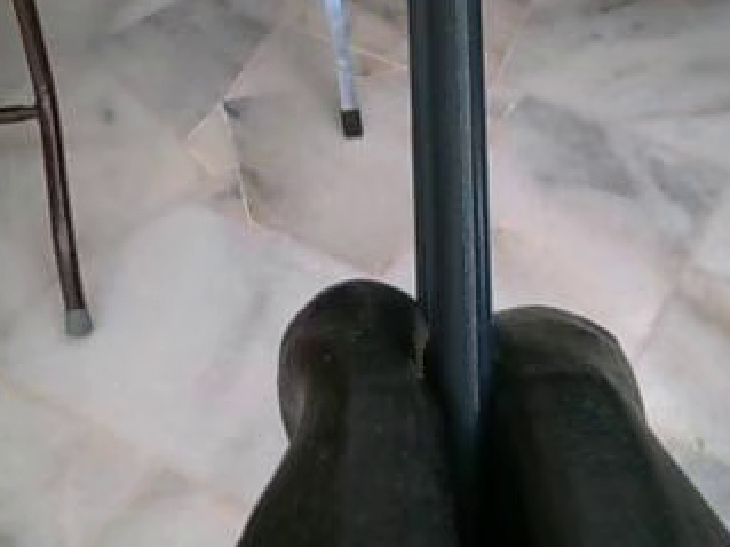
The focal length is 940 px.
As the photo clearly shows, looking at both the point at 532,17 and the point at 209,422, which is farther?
the point at 532,17

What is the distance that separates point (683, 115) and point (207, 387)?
632 millimetres

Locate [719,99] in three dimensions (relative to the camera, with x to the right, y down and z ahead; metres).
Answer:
(0.422, -0.207, 1.101)

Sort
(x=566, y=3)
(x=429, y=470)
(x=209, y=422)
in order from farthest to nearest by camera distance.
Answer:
1. (x=566, y=3)
2. (x=209, y=422)
3. (x=429, y=470)

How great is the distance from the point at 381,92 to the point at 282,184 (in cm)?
18.2

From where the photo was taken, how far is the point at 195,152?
1084 mm

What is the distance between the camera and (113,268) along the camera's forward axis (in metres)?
0.989

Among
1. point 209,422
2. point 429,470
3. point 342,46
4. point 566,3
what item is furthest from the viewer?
point 566,3

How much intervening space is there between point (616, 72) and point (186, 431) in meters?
0.671

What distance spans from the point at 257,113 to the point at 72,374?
0.389 metres

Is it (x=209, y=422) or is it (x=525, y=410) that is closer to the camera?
(x=525, y=410)

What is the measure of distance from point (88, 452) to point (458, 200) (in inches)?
33.45

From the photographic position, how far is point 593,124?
1084 millimetres

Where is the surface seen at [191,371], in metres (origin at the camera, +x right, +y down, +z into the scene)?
(-0.171, 0.097, 0.912)

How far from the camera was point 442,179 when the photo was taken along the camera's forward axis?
0.081m

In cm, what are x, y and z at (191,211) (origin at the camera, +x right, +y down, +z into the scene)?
(-19.2, -6.8, 102.9)

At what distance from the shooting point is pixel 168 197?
1044 millimetres

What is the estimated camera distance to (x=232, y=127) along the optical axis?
3.624ft

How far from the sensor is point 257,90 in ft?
3.742

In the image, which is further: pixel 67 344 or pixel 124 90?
pixel 124 90

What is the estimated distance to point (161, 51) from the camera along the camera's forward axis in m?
1.192

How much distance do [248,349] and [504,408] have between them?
859 mm

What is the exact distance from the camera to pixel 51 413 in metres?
0.893
